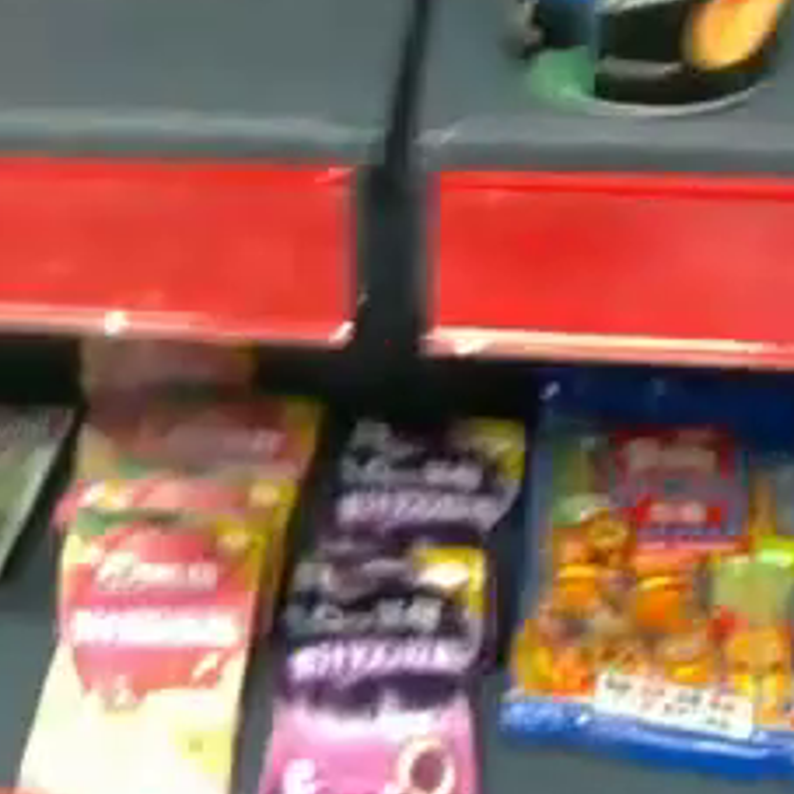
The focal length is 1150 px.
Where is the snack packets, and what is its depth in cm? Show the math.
Location: (365, 620)
Edge pixels: (285, 606), (490, 632)
Size in the image = √((490 − 285)² + (632 − 606)²) = 207 px
True size ≈ 11.3 cm
Distance from the camera = focal length × true size ÷ size in the image = 1150 × 11.3 ÷ 207 = 62.8 cm
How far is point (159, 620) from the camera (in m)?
0.616
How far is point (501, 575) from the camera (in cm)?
64.0
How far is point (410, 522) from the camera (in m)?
0.658
